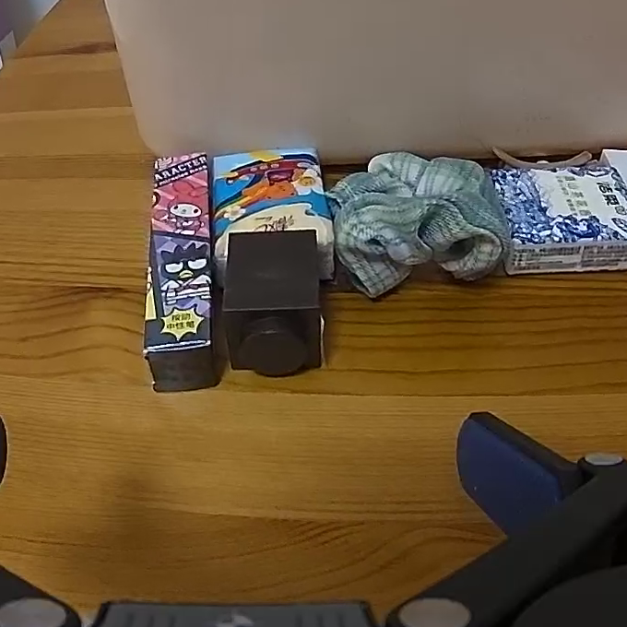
If the beige plastic bin at pixel 396,38 and the tall cartoon box at pixel 181,264 were each laid flat in a case, which would need the shorter case, the beige plastic bin at pixel 396,38 or the tall cartoon box at pixel 181,264? Answer: The tall cartoon box
For an arm entering from the left edge of the camera's view, which of the blue-and-white tissue pack at pixel 571,218 or the dark brown block at pixel 273,310 is first in line? Answer: The dark brown block
If a gripper is opened to exactly fit the tall cartoon box at pixel 181,264 and then used on the beige plastic bin at pixel 396,38, would the opening be too narrow or too wide? Answer: Too narrow
With a barrier placed midway between the green scrunchie and the dark brown block at pixel 273,310, which side of it in the image, left or right, would the arm reach to grab the dark brown block at pixel 273,310? Answer: Left
